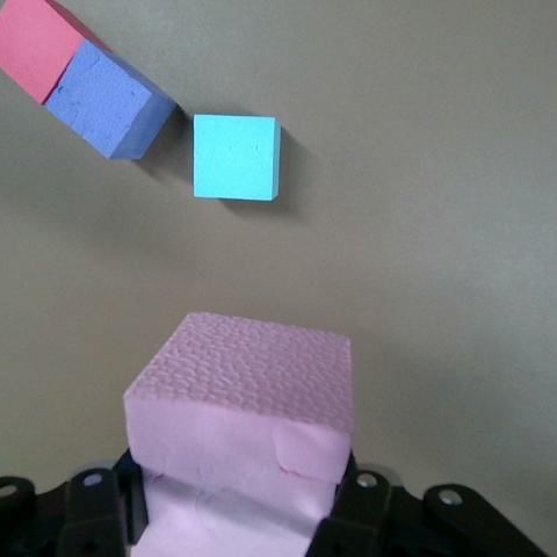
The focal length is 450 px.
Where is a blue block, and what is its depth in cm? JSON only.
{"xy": [234, 157], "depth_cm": 32.9}
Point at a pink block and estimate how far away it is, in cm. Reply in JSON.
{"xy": [241, 395], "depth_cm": 11.5}
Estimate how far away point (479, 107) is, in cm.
36.3
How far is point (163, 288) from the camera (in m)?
0.423
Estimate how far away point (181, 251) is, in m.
0.413
